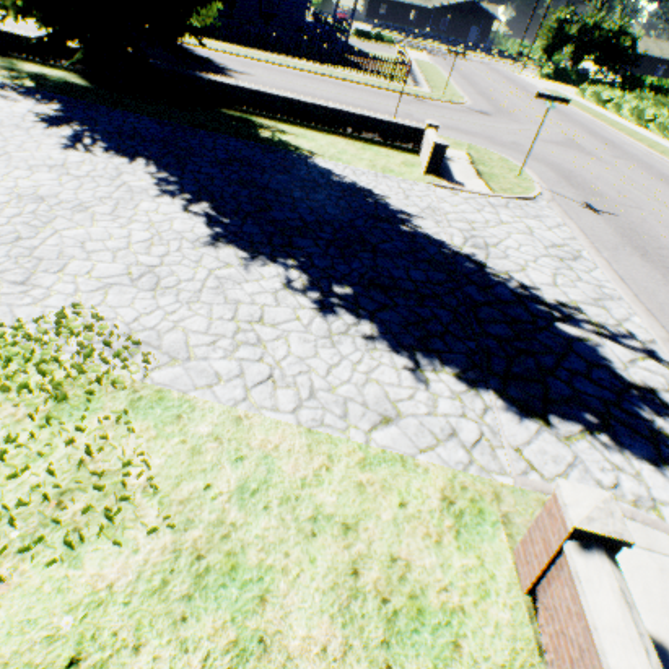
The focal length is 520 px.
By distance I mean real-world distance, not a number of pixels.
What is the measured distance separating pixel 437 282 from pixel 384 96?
1889 cm

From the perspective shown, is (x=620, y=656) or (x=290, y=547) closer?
(x=620, y=656)

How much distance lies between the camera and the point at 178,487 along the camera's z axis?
4.70m

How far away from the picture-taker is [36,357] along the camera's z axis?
5410 millimetres

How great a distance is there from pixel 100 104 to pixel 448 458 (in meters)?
13.3

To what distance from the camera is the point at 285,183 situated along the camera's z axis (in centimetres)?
1165

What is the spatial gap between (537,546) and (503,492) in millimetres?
948

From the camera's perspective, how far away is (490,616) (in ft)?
15.2

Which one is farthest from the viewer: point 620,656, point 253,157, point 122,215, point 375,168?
point 375,168

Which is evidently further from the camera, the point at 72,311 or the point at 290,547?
the point at 72,311

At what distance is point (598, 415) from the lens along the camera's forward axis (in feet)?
23.5

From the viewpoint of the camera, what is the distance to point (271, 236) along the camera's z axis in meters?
9.20

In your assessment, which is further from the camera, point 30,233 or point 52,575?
point 30,233

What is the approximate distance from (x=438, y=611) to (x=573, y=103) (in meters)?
43.7

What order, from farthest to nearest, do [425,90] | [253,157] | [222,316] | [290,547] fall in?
[425,90]
[253,157]
[222,316]
[290,547]

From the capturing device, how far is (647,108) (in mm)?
35450

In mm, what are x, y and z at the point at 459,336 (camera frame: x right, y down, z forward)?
(1804, -33, 8044)

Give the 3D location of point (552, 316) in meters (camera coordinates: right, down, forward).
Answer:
(3.57, -0.37, 9.19)

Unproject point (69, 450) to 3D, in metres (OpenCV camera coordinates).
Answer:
(-2.43, 1.04, 4.66)

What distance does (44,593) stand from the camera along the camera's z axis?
12.2 ft

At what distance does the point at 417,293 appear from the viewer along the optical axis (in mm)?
8804

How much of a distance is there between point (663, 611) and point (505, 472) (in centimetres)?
158

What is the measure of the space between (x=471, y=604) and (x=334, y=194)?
8991 millimetres
